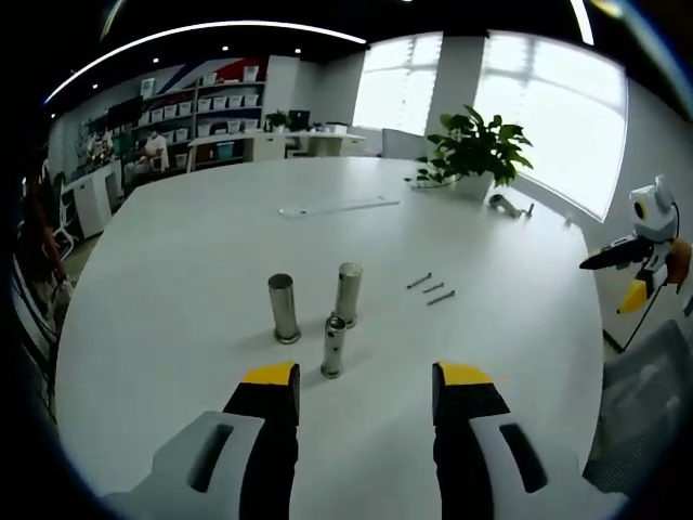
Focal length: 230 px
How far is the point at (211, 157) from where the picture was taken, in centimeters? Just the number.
351.0
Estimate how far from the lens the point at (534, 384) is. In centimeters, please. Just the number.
17.4
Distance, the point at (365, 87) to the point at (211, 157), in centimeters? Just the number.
326.9
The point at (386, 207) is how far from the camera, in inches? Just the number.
20.5
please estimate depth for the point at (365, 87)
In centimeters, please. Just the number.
322.2
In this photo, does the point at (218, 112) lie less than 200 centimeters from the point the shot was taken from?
no
